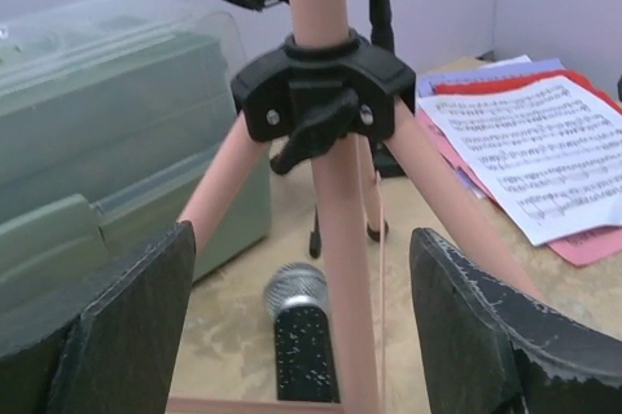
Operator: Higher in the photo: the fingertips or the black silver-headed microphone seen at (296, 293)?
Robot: The fingertips
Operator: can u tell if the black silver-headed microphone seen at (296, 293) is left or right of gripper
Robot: Left
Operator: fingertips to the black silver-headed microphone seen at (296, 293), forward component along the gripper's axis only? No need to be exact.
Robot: 4 in
